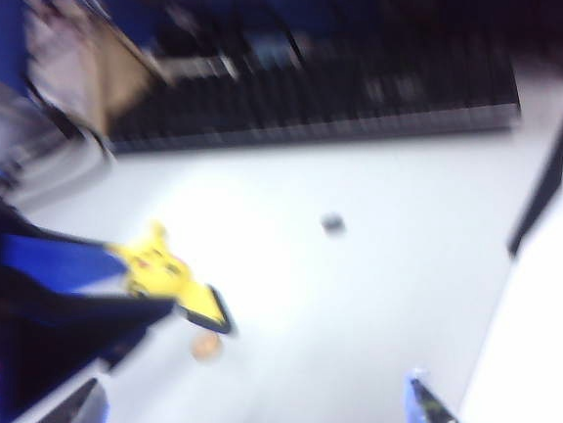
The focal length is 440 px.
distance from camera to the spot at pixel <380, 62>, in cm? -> 46.3 cm
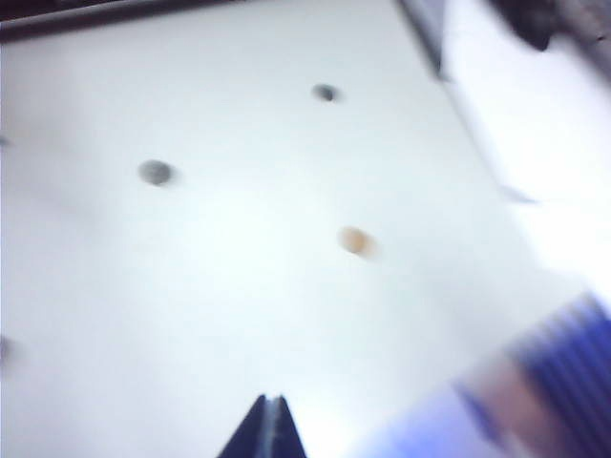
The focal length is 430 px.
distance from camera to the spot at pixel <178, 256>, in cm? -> 25.7 cm
